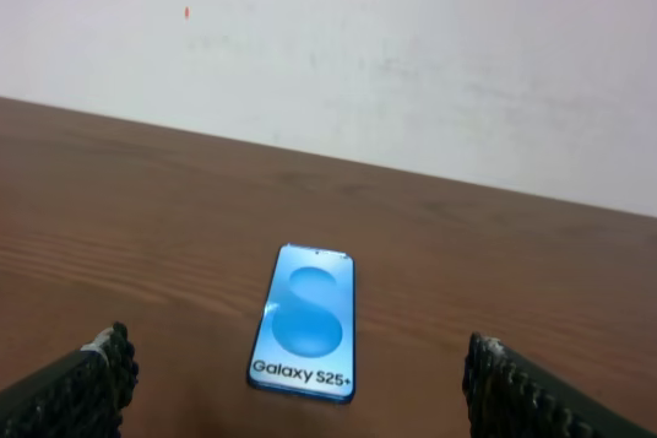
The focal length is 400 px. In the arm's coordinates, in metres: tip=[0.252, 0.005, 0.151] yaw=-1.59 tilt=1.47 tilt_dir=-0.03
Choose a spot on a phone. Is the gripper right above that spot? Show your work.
Phone: pixel (302, 363)
Where the gripper would land: below the image
Gap right in the image ~ 0.024 m
Gap up in the image ~ 0.120 m
Image right, in the arm's axes = (cos(yaw), sin(yaw)) = (cos(-1.59), sin(-1.59)) = (-0.019, -1.000)
Image up, in the arm's axes = (-sin(yaw), cos(yaw)) = (1.000, -0.019)
Move = gap right * image right + gap up * image up = 0.024 * (-0.019, -1.000) + 0.120 * (1.000, -0.019) = (0.120, -0.026) m
Target = tip + move = (0.252, 0.005) + (0.120, -0.026) = (0.372, -0.021) m
Length of the move = sqrt(0.120**2 + (-0.026)**2) = 0.123 m
Lined up (within 0.02 m)? 0.123 >= 0.02, so no
